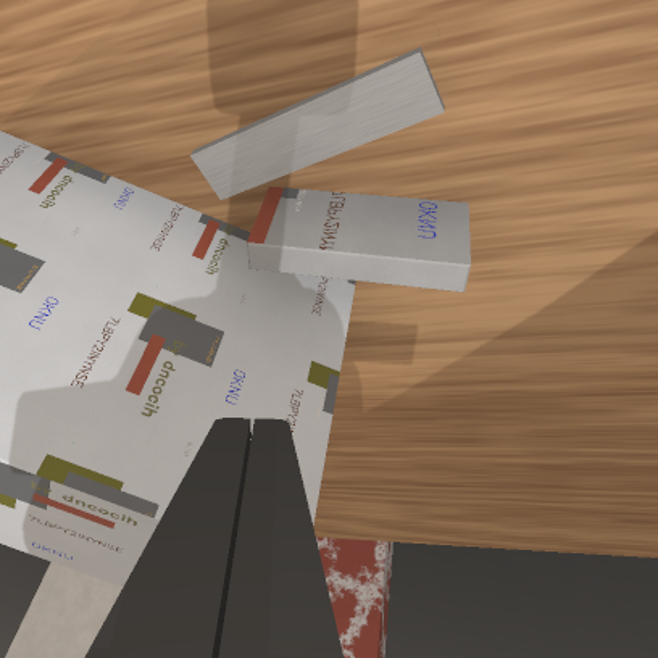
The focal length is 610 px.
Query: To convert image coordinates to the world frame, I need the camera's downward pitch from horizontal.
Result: 44°.
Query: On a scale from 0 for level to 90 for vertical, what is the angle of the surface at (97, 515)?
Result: 0°.
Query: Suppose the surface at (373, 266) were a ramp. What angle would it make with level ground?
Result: 0°.
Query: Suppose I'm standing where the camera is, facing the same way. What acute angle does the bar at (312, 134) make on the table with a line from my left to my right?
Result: 27°.
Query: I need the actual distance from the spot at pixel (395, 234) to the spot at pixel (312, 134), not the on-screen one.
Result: 0.058m.
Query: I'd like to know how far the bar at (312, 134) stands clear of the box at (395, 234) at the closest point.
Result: 0.005m.
